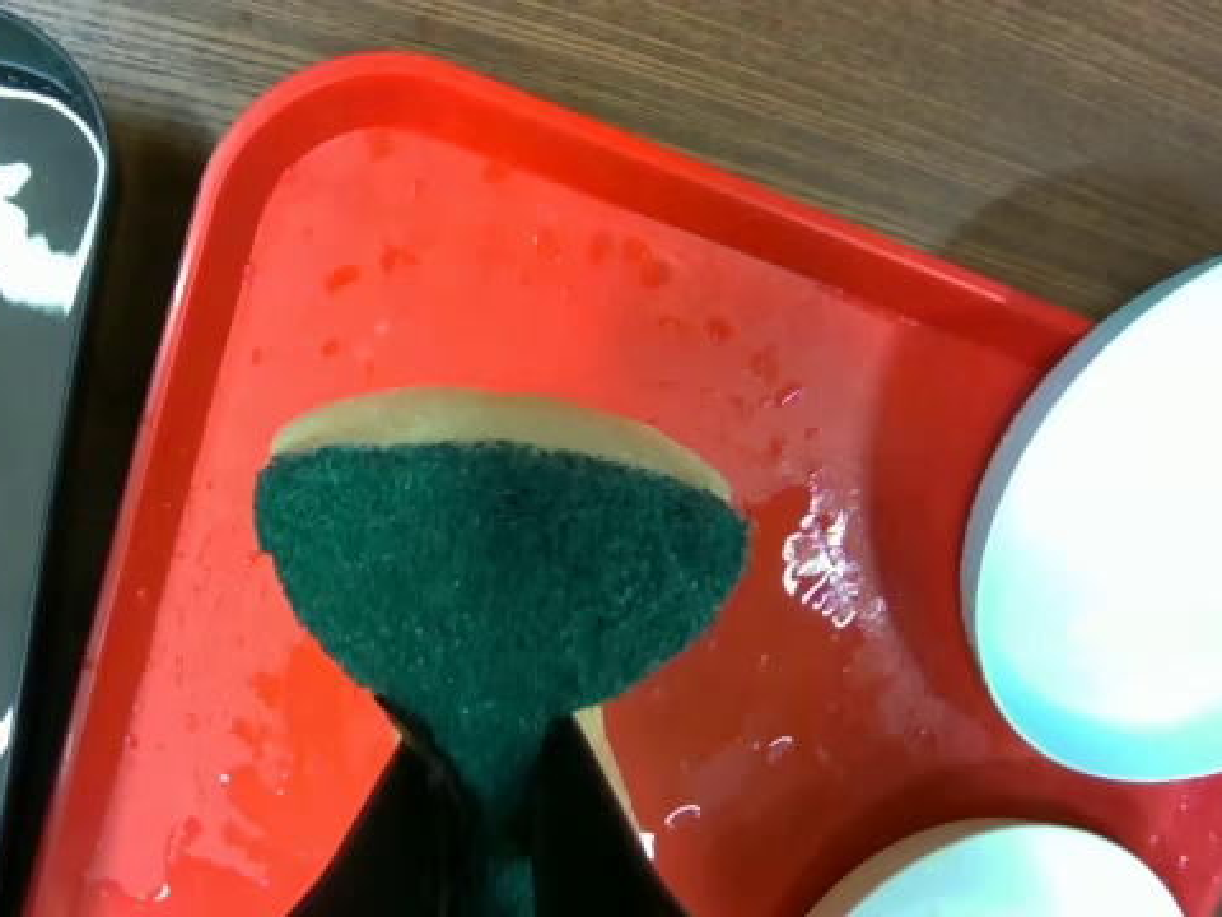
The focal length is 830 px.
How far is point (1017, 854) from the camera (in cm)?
28.5
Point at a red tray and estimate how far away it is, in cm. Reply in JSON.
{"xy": [449, 238], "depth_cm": 21.7}
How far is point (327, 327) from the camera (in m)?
0.22
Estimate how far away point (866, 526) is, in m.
0.26
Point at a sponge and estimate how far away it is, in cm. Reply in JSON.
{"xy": [505, 536], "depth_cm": 7.8}
